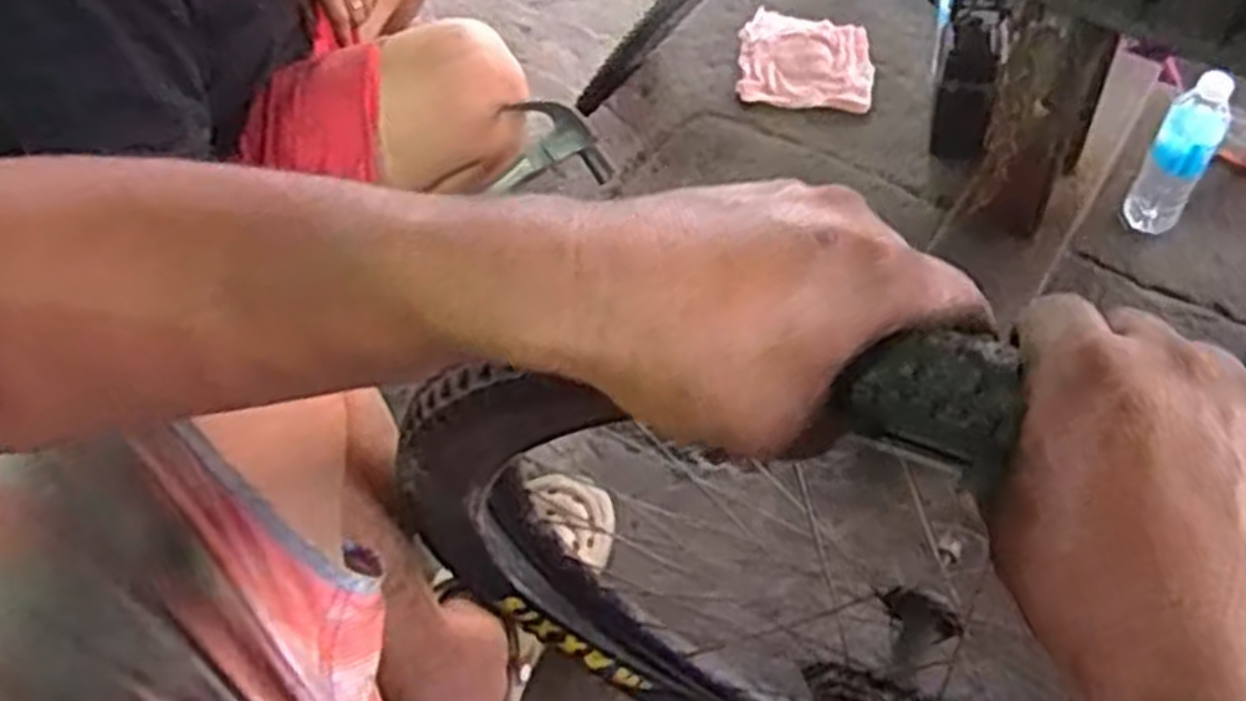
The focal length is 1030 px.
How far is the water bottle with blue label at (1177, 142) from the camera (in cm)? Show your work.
Endpoints: (1224, 71), (1138, 233)
Physical size ~ 20.2 cm
Size in the image = sqrt((1224 - 1138)**2 + (233 - 71)**2) = 183 px
Depth = focal length * physical size / size in the image = 1030 * 20.2 / 183 = 113.7 cm
